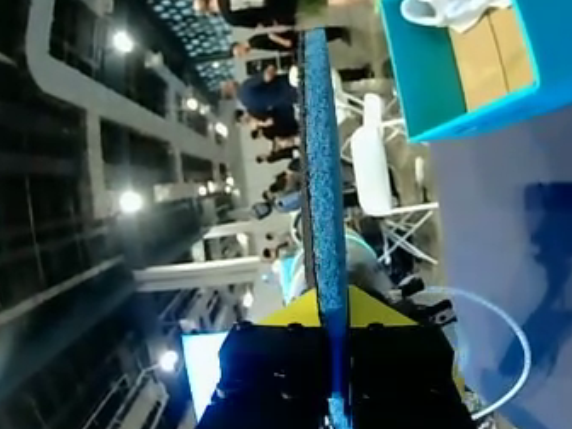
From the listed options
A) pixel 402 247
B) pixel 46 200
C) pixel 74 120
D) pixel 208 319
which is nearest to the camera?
pixel 402 247

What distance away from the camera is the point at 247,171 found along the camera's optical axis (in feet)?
21.981

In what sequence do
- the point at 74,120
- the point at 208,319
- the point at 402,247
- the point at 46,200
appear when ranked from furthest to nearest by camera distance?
the point at 208,319 > the point at 74,120 > the point at 46,200 > the point at 402,247

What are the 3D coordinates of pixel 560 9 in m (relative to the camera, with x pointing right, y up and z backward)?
(0.279, 0.202, -0.240)

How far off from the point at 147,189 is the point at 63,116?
2372 mm

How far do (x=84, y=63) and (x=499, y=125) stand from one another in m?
6.320

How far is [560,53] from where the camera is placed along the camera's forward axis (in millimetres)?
243

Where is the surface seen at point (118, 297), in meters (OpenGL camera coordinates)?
(-2.885, -1.489, -5.589)

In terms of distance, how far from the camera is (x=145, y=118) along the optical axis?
21.062 feet

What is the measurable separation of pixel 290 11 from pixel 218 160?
4.568 m

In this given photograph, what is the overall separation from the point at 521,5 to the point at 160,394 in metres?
7.215

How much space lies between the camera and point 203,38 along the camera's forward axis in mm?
6795

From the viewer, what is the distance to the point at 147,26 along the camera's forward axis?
21.071 feet

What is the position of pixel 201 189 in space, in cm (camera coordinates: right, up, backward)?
(-168.2, 45.4, -700.9)

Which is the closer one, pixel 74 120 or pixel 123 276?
pixel 74 120

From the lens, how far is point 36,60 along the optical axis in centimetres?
391.9

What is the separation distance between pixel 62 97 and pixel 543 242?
5.929 metres

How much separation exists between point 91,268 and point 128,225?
47.98 inches

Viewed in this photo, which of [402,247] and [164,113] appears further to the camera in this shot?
[164,113]

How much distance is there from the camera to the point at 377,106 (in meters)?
2.358

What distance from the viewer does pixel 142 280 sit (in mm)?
6092

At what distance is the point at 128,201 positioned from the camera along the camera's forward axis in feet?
20.455

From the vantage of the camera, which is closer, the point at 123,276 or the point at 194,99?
the point at 123,276
